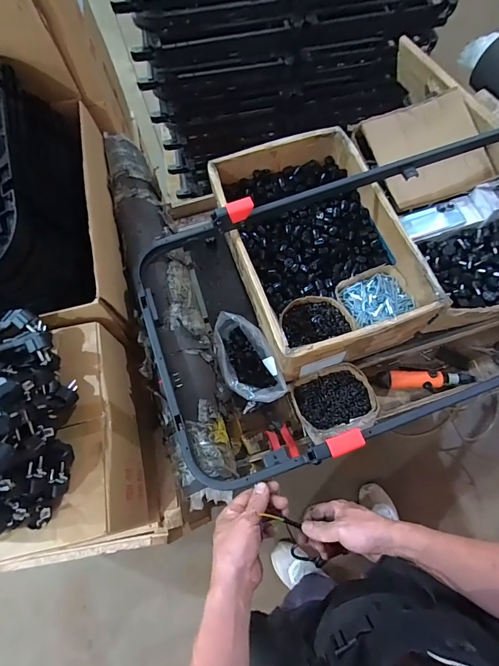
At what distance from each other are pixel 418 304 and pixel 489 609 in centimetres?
54.9

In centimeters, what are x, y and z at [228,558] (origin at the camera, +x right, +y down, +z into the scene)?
(-2.7, 28.9, 47.2)

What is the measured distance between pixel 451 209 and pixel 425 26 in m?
0.94

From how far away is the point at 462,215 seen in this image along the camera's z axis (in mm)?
930

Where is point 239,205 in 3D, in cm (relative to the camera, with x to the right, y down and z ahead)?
(-1.9, -25.2, 72.5)

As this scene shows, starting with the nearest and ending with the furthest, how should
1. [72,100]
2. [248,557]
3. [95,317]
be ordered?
[248,557], [95,317], [72,100]

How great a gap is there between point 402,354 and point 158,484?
63.6 centimetres

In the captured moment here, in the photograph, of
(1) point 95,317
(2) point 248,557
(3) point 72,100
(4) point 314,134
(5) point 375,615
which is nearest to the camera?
(5) point 375,615

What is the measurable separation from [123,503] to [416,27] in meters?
1.83

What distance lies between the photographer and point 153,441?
79.3cm

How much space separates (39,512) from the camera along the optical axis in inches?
20.31

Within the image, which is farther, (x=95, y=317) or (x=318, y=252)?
(x=318, y=252)

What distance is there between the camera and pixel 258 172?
3.098 feet

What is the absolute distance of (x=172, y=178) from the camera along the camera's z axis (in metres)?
1.84

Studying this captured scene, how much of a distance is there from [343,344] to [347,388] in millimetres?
139

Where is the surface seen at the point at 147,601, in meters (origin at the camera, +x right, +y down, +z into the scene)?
(-0.365, 0.960, 1.318)

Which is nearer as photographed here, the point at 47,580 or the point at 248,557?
the point at 248,557

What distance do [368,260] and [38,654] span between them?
1.62 meters

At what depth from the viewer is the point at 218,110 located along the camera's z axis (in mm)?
1515

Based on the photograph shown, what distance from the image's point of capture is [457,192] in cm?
93.5

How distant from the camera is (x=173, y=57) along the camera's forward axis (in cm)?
125.2

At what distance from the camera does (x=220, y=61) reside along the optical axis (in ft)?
4.34

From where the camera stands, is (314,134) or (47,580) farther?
(47,580)
